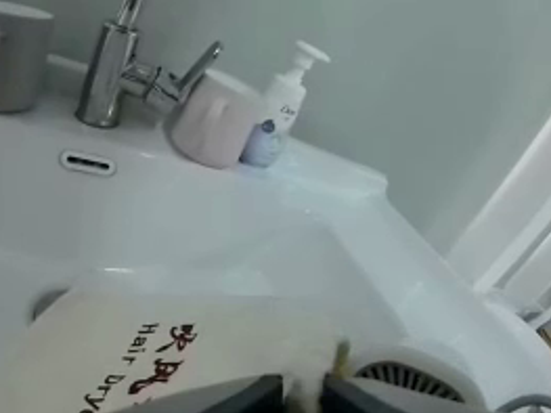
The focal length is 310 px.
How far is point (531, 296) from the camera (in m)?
1.882
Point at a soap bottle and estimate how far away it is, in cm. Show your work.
Location: (285, 93)
Opposite edges: (251, 163), (312, 46)
Span in the image = sqrt((312 - 251)**2 + (163 - 46)**2) = 132 px
Actual span ~ 16.6 cm
Depth = focal length * actual span / span in the image = 310 * 16.6 / 132 = 39.0 cm
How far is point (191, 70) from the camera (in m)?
0.307
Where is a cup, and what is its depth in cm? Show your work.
Location: (216, 122)
Opposite edges: (187, 104), (247, 137)
Span in the image = sqrt((247 - 187)**2 + (137 - 104)**2) = 68 px
Actual span ~ 7.6 cm
Depth = focal length * actual span / span in the image = 310 * 7.6 / 68 = 34.6 cm
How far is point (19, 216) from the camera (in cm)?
26.0
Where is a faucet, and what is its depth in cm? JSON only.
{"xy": [124, 78], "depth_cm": 28.1}
